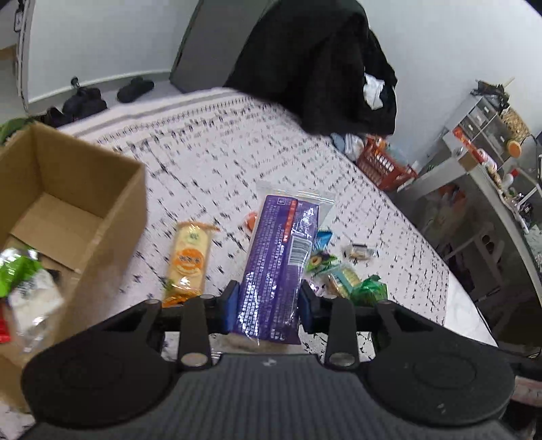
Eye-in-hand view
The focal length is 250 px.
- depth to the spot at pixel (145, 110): 35cm.
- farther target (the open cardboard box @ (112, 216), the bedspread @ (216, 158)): The bedspread.
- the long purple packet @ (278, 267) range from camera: 15cm.
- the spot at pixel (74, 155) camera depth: 17cm.
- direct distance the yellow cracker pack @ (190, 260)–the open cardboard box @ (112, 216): 10cm.
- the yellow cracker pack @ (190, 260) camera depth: 23cm.
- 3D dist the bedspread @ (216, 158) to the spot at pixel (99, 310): 27cm.
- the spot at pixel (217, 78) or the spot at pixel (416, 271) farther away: The spot at pixel (217, 78).
